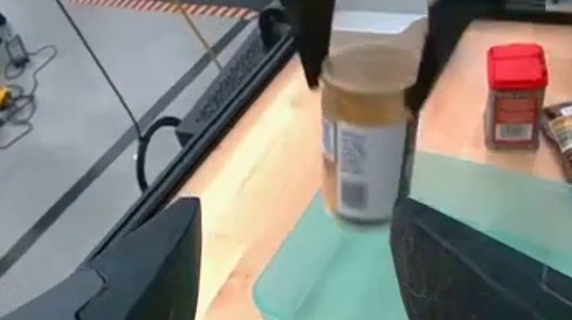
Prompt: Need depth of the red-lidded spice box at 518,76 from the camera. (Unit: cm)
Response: 46.3

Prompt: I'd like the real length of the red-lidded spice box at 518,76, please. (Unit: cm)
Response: 9.6

